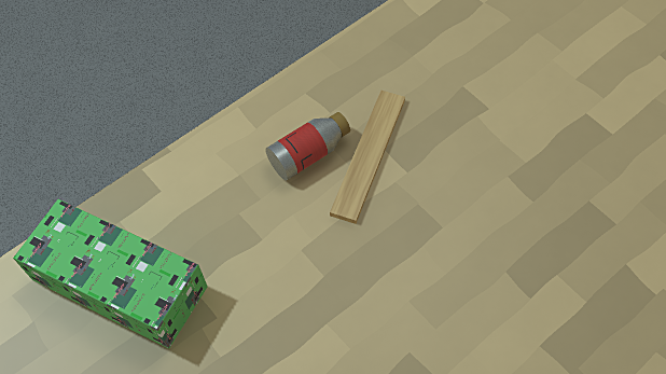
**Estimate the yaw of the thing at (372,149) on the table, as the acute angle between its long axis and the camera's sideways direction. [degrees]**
70°

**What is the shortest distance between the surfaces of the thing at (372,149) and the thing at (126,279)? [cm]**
16.8 cm

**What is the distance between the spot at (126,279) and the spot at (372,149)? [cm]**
33.9 cm

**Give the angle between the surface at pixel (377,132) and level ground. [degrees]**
0°

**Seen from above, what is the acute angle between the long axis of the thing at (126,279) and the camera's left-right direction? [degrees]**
27°

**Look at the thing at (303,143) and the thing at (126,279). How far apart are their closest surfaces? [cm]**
16.0 cm

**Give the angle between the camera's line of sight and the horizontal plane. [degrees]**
60°

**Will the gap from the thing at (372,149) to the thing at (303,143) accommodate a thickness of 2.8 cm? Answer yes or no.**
no

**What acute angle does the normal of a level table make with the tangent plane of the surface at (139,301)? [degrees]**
90°

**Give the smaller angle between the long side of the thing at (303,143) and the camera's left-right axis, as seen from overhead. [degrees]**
36°

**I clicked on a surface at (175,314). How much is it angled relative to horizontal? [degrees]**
90°

